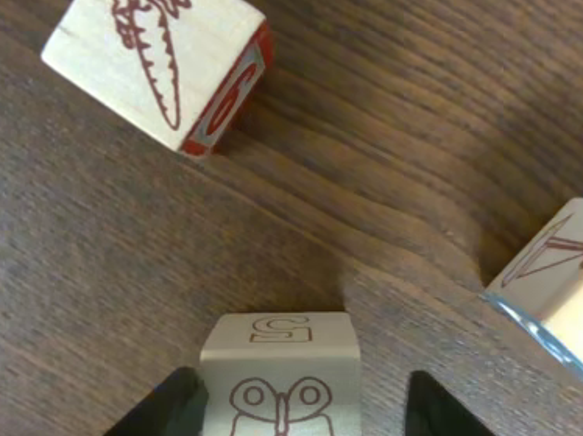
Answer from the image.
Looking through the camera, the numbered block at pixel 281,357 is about 3.7 inches away.
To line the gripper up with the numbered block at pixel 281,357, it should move 0.1 inches to the left and 0.3 inches up.
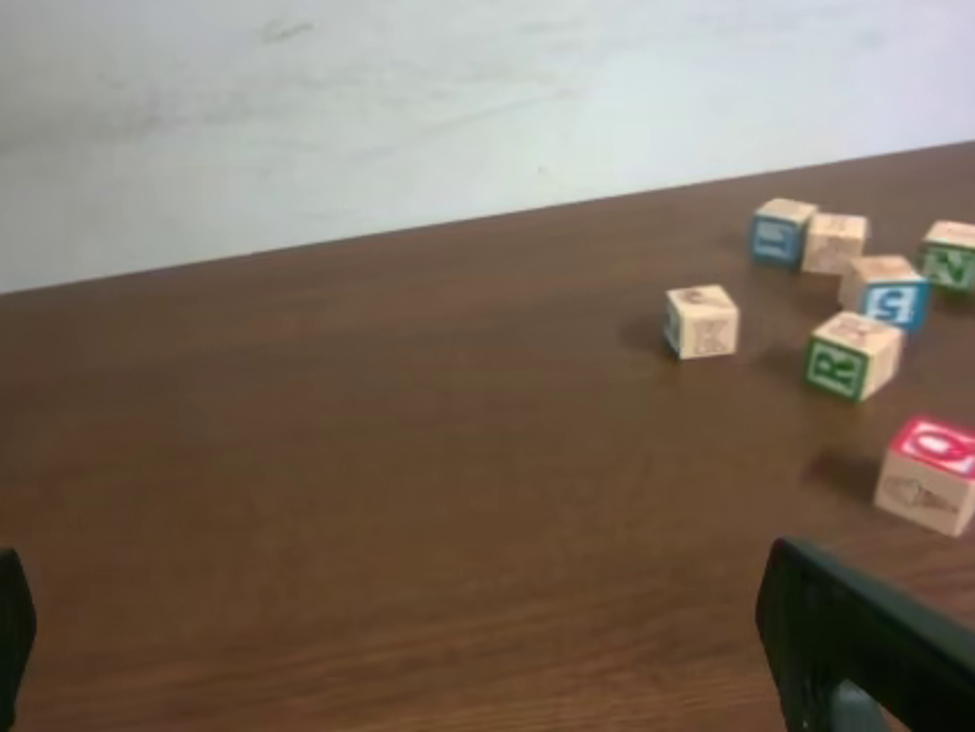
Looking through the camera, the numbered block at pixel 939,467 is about 11.2 inches away.
